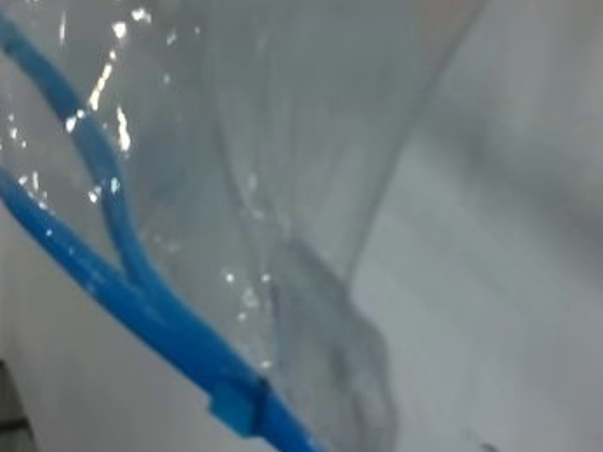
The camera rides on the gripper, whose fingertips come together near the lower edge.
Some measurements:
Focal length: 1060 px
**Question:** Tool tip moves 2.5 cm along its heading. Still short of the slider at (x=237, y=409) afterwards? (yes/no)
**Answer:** yes

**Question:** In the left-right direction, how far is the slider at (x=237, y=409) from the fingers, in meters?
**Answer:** left: 0.011 m

